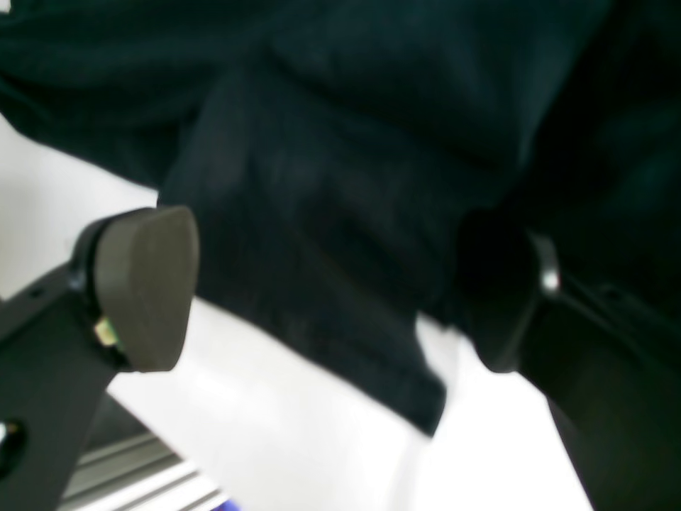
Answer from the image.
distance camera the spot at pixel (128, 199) 30.5 centimeters
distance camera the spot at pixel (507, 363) 8.2 centimeters
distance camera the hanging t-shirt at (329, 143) 18.2 centimeters
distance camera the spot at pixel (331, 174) 18.0 centimeters
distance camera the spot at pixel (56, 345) 6.3 centimeters
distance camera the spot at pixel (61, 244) 36.5 centimeters
